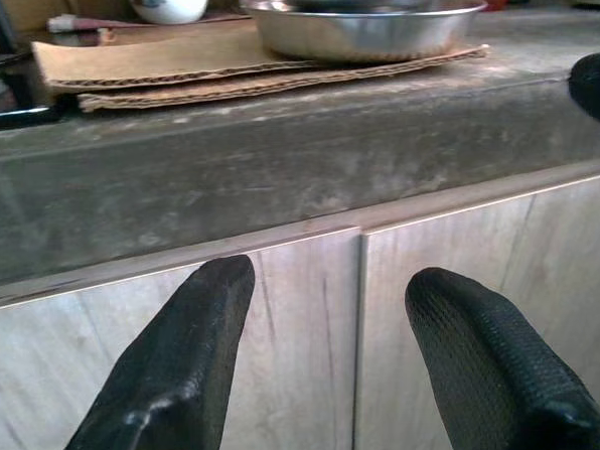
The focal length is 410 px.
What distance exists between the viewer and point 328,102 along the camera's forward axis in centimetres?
24.3

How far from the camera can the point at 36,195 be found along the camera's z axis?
212 millimetres

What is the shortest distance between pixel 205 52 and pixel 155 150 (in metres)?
0.140

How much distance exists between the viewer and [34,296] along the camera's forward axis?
0.242 m

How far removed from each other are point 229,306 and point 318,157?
18.0 cm

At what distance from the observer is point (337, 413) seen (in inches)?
15.98

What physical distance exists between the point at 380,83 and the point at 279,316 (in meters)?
0.180

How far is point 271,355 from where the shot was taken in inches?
13.04

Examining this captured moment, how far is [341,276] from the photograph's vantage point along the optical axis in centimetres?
30.8

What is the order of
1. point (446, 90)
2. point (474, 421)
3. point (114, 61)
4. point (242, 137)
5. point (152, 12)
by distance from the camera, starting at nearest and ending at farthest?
point (474, 421), point (242, 137), point (446, 90), point (114, 61), point (152, 12)

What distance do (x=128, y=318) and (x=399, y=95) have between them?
224 millimetres

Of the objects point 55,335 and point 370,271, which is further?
point 370,271

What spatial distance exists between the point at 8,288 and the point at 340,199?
20.2 centimetres

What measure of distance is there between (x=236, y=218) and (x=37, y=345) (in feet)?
0.492

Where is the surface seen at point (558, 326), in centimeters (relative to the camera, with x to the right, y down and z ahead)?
(28.9, 11.4, 45.4)

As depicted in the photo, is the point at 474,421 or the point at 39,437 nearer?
the point at 474,421

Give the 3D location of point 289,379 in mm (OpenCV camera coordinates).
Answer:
(-9, 133, 354)

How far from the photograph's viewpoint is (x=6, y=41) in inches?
14.23

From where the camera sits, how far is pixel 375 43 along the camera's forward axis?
260mm

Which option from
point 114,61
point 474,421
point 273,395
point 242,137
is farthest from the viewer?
point 273,395

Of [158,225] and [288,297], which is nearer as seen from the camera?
[158,225]

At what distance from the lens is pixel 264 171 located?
9.58 inches

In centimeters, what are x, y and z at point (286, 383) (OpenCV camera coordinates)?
(-1.2, 13.7, 35.6)
